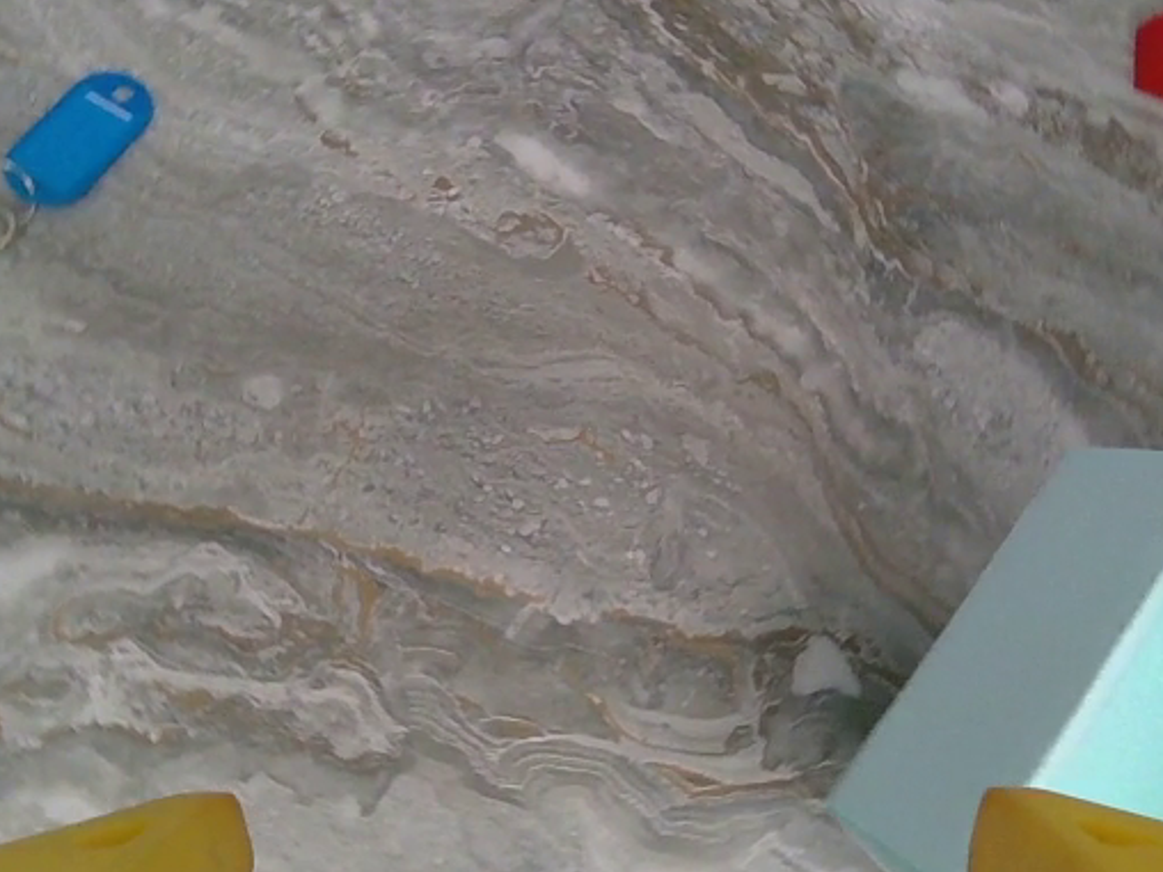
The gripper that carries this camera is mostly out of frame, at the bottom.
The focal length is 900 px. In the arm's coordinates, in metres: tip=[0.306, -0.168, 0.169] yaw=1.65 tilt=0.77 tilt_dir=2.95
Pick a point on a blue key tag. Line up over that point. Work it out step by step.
Blue key tag: pixel (81, 136)
Where the gripper would land: (460, 804)
Error right in the image ≈ -0.115 m
Error up in the image ≈ 0.179 m
Image right, in the arm's axes = (cos(yaw), sin(yaw)) = (cos(1.65), sin(1.65)) = (-0.079, 0.997)
Image up, in the arm's axes = (-sin(yaw), cos(yaw)) = (-0.997, -0.079)
Move = error right × image right + error up × image up = -0.115 × (-0.079, 0.997) + 0.179 × (-0.997, -0.079) = (-0.169, -0.129) m
Goal = tip + move = (0.306, -0.168) + (-0.169, -0.129) = (0.137, -0.297) m
Distance to move = √((-0.169)² + (-0.129)²) = 0.213 m
Lined up already (within 0.02 m)? 0.213 ≥ 0.02, so no
